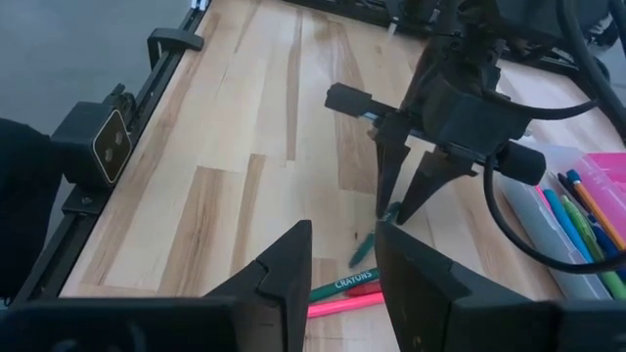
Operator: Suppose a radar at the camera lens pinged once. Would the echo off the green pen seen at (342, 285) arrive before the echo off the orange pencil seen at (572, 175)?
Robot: Yes.
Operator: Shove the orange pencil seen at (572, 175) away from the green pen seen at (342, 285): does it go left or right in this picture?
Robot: Right.
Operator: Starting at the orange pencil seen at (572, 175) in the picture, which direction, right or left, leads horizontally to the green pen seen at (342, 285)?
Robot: Left.
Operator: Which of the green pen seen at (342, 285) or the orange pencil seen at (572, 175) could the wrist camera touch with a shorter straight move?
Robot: The green pen.
